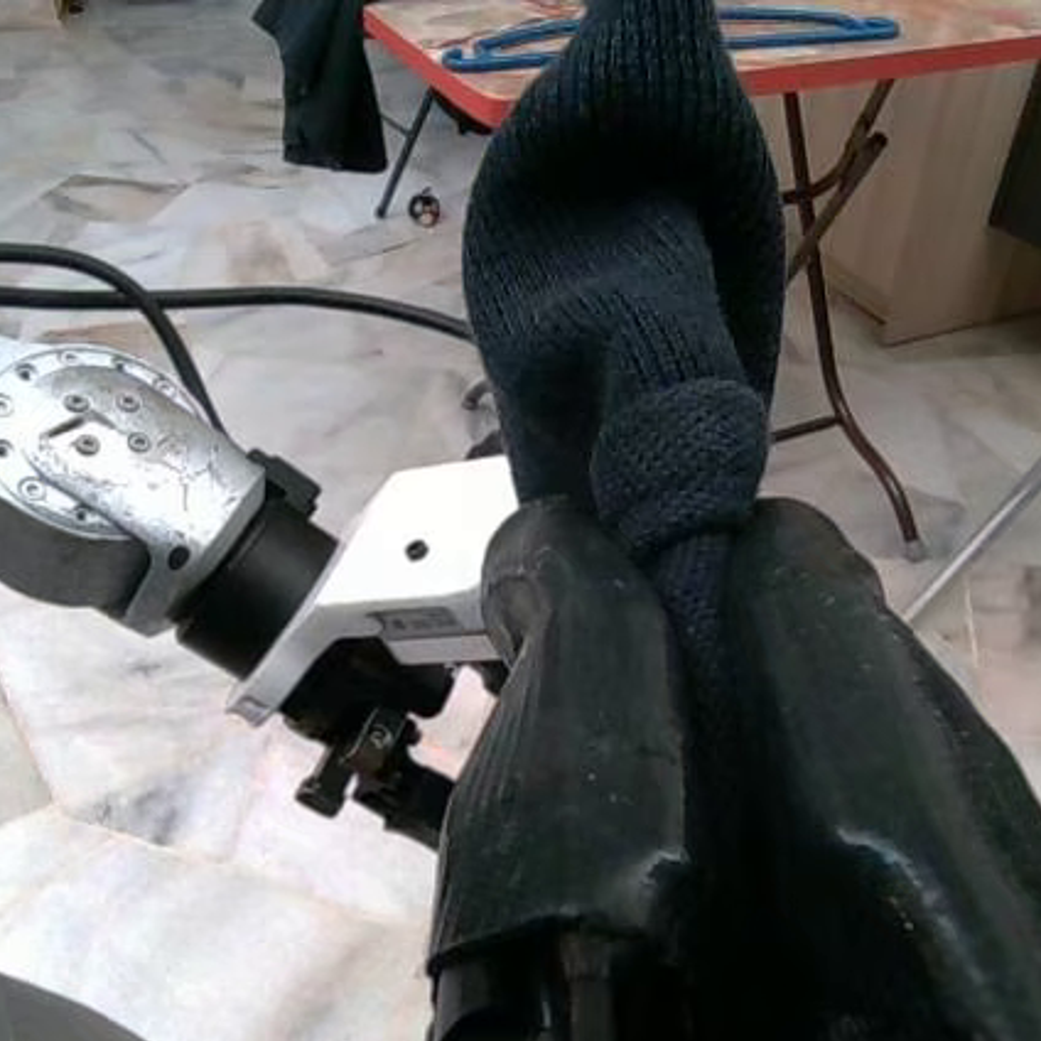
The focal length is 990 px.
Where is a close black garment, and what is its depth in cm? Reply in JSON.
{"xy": [330, 99], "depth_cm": 89.2}
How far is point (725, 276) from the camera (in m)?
0.099
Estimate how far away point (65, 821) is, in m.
1.034
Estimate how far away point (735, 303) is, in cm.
10.2
